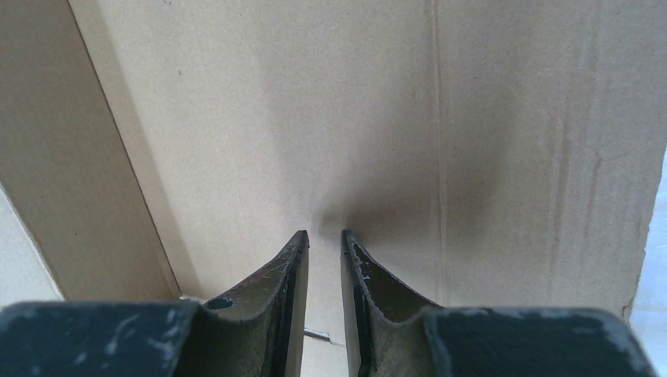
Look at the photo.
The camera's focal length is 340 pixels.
Which has the larger distance to the camera, pixel <185, 223> or pixel <559, 59>? Reply in plain English.
Answer:
Pixel <185, 223> is the farther one.
Pick the farther one: pixel <135, 71> or pixel <337, 76>. Reply in plain English.
Answer:
Pixel <135, 71> is deeper.
Compute the depth of pixel <158, 288> in camera coordinates. Reply in plain English.
Answer:
Approximately 21.6cm.
Please tell me the depth of pixel <451, 210> as seen from the camera. Reply in plain English.
Answer:
It's 12.1cm away.
